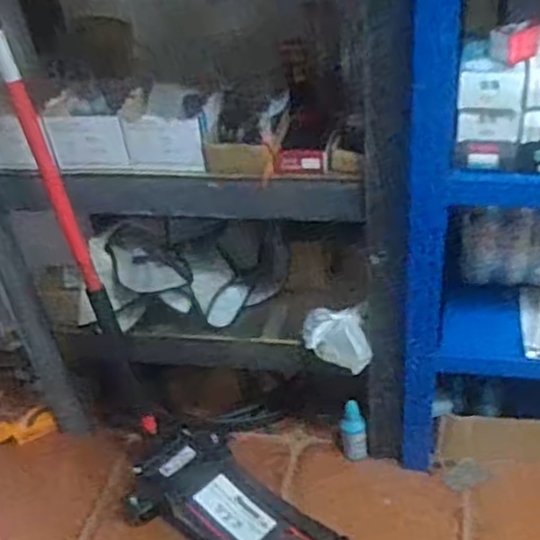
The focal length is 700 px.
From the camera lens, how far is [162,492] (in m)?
1.675

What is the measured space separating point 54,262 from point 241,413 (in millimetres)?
622

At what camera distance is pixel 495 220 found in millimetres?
1582

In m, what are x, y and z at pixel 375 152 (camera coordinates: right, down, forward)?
(0.211, -0.221, 1.420)

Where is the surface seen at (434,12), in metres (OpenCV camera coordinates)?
(0.279, -0.415, 1.243)

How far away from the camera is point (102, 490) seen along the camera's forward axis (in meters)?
1.879

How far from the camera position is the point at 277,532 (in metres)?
1.611

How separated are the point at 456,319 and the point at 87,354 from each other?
99.1 cm

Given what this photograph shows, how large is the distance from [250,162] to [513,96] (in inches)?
21.00

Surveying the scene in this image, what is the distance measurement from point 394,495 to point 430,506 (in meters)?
0.100

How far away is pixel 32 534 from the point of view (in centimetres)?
174.6

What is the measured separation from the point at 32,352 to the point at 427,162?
1.175m

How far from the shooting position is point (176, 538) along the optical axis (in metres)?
1.683

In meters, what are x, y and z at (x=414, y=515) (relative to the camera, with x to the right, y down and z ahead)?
(0.360, 0.609, 1.637)

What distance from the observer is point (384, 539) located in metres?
1.591

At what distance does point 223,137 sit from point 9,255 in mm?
630

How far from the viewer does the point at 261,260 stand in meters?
1.822

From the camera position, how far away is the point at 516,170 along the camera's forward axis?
1.348 meters
